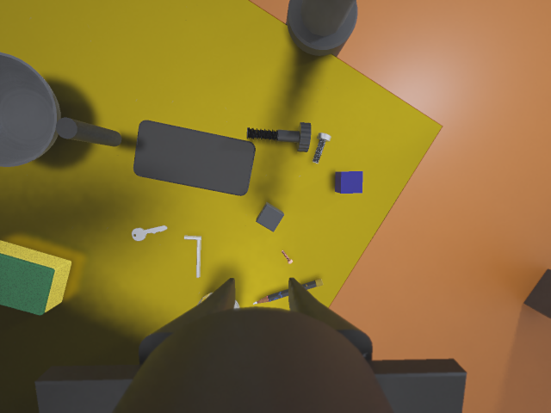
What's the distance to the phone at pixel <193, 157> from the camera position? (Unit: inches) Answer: Roughly 14.2 inches from the viewpoint.
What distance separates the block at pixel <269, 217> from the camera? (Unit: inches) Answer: It's roughly 14.0 inches from the lens.
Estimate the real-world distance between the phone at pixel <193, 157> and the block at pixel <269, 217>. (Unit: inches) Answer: 5.2 inches
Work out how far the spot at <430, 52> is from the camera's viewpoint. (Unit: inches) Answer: Maybe 47.8 inches.
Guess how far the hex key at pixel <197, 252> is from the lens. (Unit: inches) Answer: Roughly 15.0 inches.
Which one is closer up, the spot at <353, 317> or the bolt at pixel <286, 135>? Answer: The bolt at pixel <286, 135>, I think.
